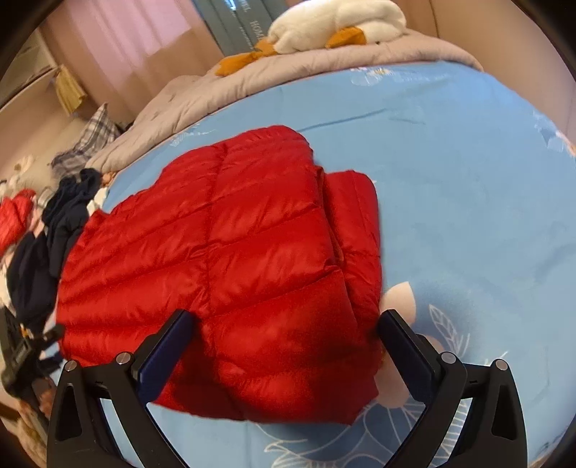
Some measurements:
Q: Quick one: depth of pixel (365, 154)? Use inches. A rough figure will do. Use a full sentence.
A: In camera coordinates, pixel (365, 154) has a depth of 9in.
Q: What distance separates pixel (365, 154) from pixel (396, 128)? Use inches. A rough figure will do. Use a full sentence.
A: distance from pixel (365, 154) to pixel (396, 128) is roughly 3in
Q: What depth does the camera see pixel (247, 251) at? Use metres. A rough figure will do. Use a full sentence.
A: The estimated depth of pixel (247, 251) from the camera is 0.10m.
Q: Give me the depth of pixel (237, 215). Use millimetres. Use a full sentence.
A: Pixel (237, 215) appears at a camera distance of 117mm.
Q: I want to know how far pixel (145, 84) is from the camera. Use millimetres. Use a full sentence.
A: Relative to the camera, pixel (145, 84) sits at a depth of 950mm.
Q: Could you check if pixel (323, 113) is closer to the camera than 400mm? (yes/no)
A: yes
